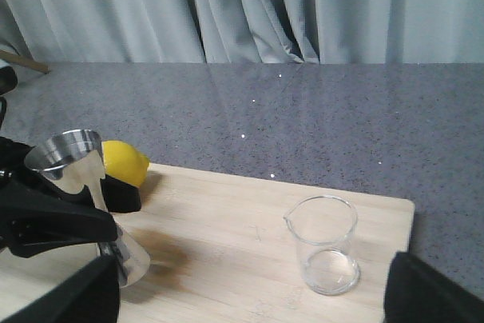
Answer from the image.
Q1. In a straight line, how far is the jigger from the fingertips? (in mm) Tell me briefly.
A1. About 193 millimeters.

